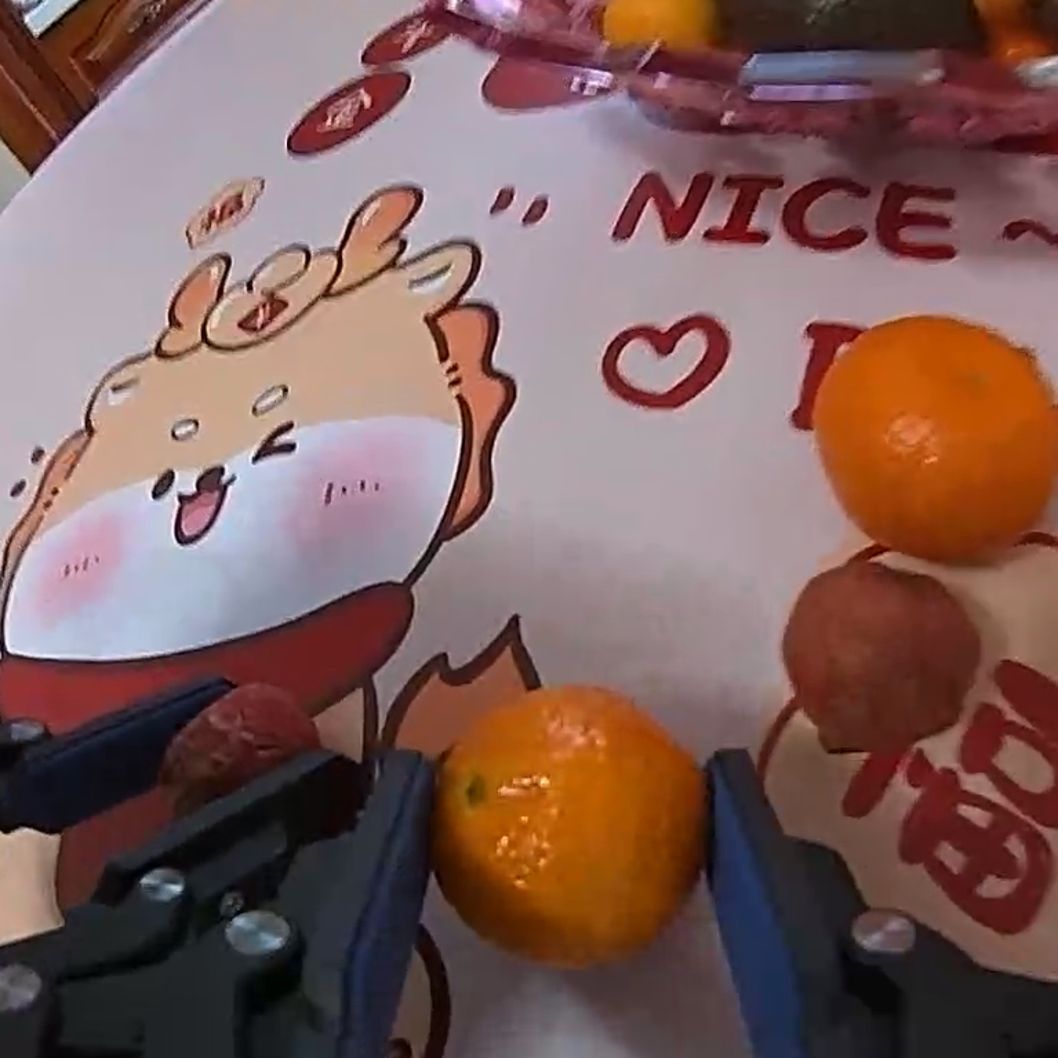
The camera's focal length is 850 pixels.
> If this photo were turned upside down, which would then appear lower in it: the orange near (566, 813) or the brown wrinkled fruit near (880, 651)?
The brown wrinkled fruit.
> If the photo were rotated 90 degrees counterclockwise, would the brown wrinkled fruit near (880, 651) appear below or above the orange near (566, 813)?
Above.
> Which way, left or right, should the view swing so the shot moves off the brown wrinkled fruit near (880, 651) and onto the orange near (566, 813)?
Left.
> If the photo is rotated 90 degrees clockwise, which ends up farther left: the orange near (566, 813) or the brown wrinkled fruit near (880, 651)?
The orange.
